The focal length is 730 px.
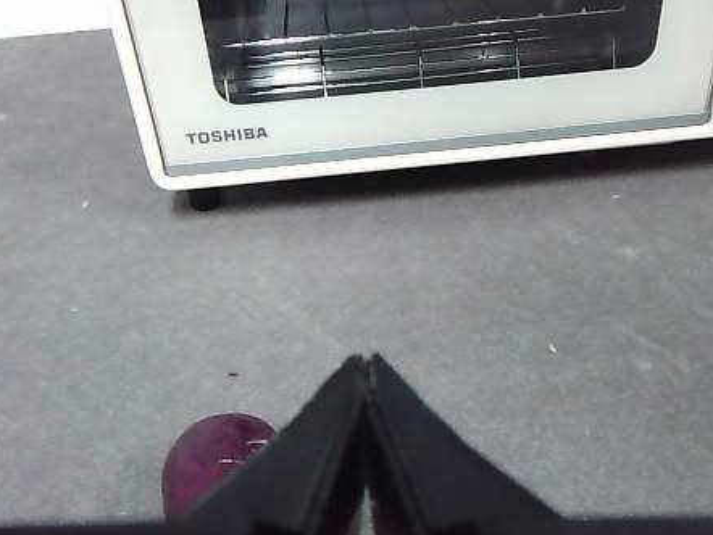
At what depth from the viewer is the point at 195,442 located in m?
0.234

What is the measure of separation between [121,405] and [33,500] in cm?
4.8

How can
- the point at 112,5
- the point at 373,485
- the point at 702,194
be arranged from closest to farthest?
the point at 373,485, the point at 112,5, the point at 702,194

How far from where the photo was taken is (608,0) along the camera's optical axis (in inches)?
13.68

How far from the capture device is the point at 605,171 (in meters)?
0.423

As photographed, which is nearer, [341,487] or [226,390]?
[341,487]

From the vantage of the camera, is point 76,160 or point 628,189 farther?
point 76,160

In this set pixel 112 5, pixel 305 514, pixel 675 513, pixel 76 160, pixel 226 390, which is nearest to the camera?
pixel 305 514

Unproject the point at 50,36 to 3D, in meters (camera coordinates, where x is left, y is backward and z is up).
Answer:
(0.306, -0.729, 0.232)

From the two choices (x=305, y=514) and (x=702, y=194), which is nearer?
(x=305, y=514)

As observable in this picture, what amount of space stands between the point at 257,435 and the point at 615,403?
0.137m

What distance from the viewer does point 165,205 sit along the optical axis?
430 millimetres

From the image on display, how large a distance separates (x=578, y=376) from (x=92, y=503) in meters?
0.186

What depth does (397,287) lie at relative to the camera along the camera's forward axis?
1.142ft

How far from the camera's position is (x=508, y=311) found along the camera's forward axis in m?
0.327

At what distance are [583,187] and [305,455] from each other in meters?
0.351

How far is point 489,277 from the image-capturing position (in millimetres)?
349

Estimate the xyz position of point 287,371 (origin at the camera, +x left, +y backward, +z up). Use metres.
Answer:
(0.029, -0.308, -0.043)

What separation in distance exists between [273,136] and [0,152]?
24.1cm

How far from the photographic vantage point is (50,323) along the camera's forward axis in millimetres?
348

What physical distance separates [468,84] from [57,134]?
12.42 inches

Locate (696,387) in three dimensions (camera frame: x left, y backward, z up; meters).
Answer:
(-0.130, -0.282, -0.046)

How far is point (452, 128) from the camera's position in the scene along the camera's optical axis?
38.4cm
